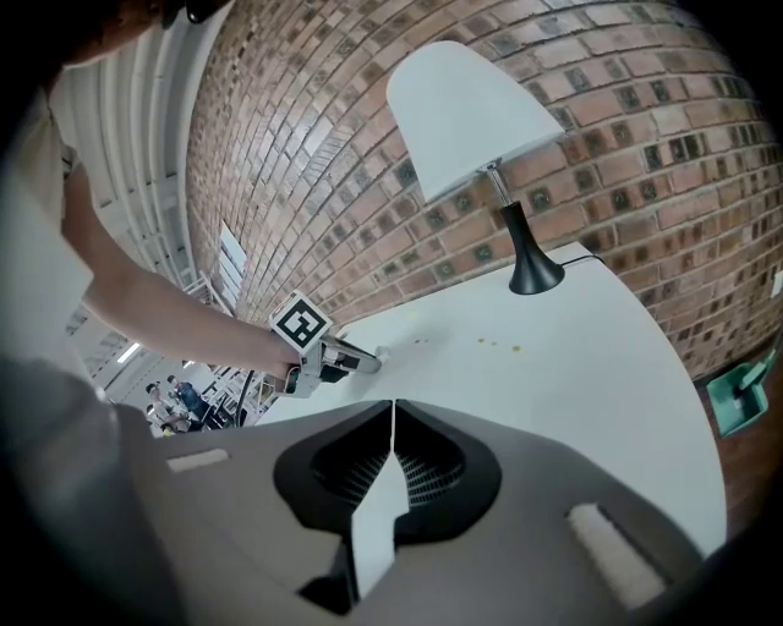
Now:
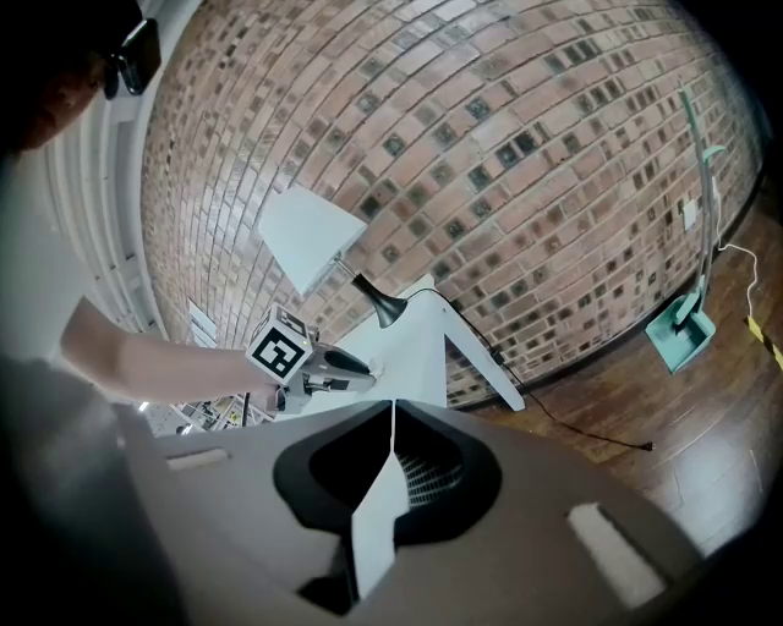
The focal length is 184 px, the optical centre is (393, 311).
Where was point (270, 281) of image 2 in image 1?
[339, 201]
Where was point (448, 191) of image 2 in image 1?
[624, 155]
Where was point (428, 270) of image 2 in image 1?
[577, 238]
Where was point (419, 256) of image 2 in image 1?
[573, 215]
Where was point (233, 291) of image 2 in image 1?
[279, 212]
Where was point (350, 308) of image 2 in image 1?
[446, 261]
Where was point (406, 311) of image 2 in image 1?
[570, 278]
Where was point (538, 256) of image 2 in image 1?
[674, 268]
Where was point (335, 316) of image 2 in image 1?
[418, 267]
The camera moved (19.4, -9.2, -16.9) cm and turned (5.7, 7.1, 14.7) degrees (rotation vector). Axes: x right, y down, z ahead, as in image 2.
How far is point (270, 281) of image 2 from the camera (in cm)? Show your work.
Same point in image 1: (339, 201)
Lens distortion: too large to triangulate
Depth by eye ≈ 63.0 cm
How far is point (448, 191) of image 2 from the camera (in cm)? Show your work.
Same point in image 1: (624, 155)
Lens distortion: too large to triangulate
Depth by eye ≈ 37.4 cm
